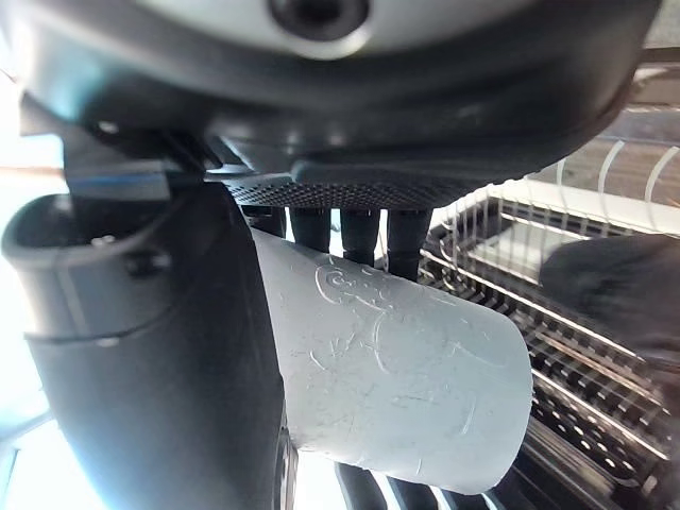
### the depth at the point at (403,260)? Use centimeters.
13 cm

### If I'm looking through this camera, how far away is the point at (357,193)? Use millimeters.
82 mm

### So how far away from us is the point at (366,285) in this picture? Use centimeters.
11 cm

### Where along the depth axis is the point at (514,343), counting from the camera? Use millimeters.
104 mm

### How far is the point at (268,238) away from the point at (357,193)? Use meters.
0.04 m

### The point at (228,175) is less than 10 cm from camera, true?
Yes

